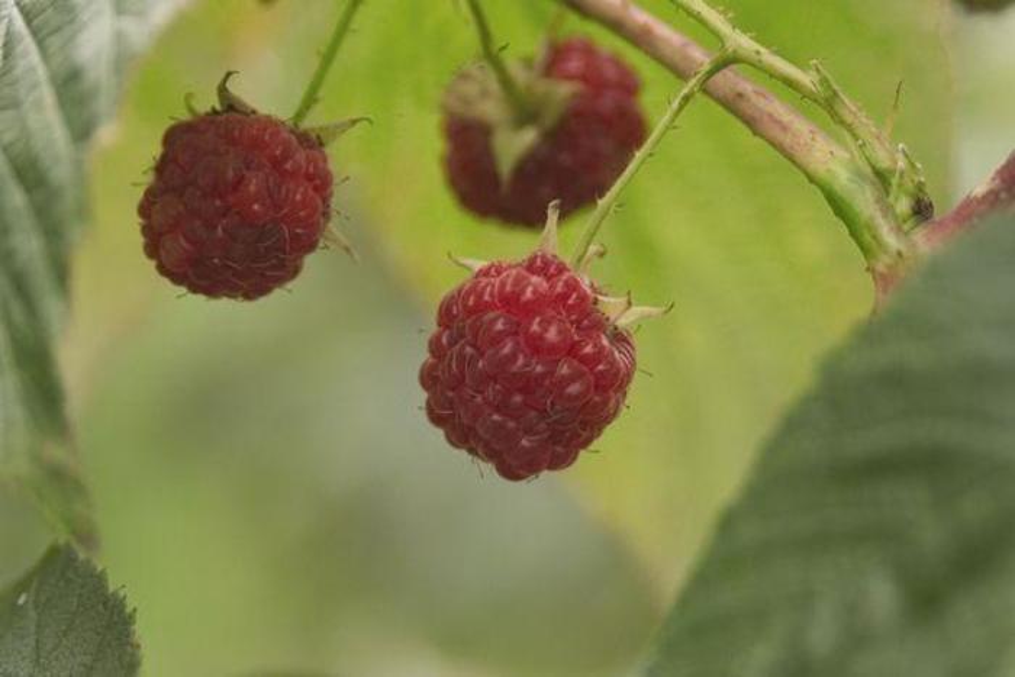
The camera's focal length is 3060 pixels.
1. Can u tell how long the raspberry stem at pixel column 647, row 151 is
Around 1.9cm, longest side.
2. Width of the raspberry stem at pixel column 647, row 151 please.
Looks like 0.1cm.
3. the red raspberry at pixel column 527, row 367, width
Around 1.7cm, I'd say.
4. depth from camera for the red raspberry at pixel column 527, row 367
23.8cm or so.
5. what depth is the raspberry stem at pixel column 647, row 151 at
About 22.6cm.
